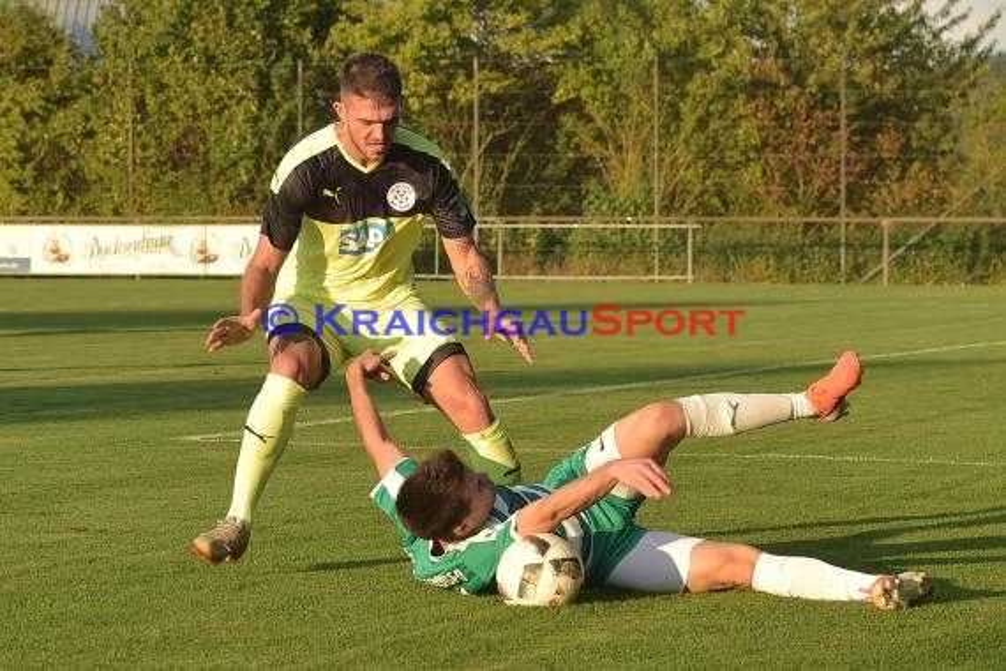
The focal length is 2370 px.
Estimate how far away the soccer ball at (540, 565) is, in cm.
808.6
